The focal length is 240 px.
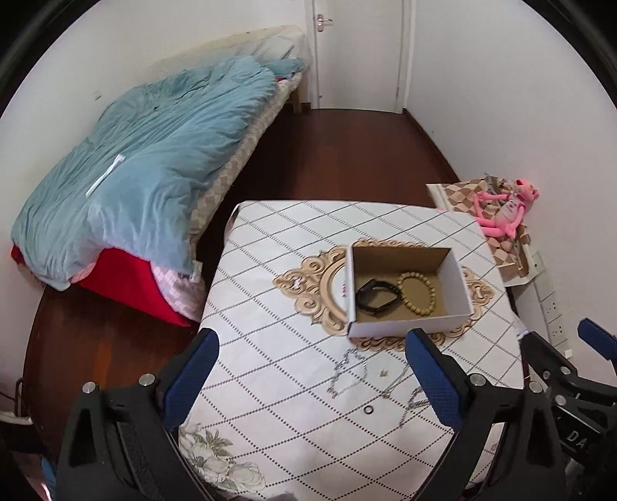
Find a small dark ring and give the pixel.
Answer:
(369, 409)

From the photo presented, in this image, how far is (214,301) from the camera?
1.257 ft

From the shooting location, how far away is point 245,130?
2.416ft

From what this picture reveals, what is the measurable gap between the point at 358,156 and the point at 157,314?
4.765 feet

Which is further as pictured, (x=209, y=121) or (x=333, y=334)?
(x=209, y=121)

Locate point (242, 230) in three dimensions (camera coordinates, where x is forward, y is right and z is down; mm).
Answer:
(476, -141, -66)

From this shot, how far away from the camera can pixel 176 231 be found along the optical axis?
40.5 centimetres

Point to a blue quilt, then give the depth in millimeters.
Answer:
(154, 162), 397 millimeters

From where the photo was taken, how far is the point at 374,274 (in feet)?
1.297

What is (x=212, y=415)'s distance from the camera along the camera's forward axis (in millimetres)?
272

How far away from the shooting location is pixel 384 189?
1245mm

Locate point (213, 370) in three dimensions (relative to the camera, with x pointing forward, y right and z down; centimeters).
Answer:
(31.3, -14.8, 16.6)

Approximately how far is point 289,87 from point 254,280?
1.505 meters

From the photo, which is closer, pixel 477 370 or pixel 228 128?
pixel 477 370

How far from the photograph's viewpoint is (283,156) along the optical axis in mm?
1482

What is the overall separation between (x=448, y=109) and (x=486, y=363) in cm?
156.6

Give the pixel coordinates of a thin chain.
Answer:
(343, 376)

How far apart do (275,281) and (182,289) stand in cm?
24.8

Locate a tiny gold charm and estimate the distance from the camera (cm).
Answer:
(384, 372), 30.4 cm

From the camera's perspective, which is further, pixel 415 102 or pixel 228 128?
pixel 415 102

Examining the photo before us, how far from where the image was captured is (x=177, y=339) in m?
0.793
